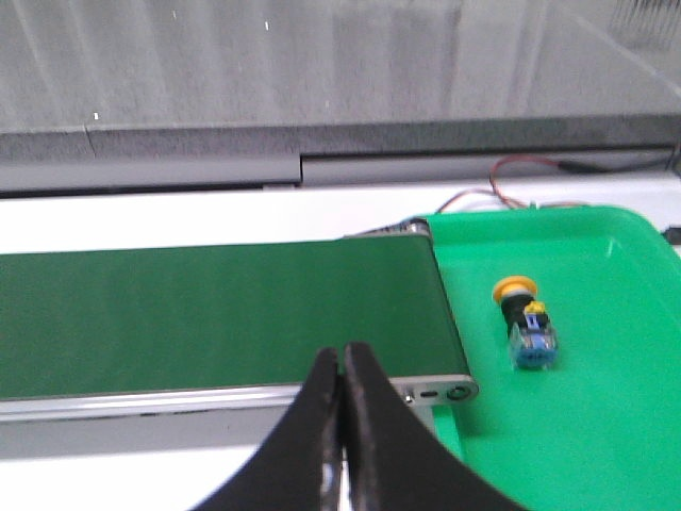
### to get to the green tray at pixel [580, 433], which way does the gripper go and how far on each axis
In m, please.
right by 0.174 m, down by 0.196 m, forward by 0.218 m

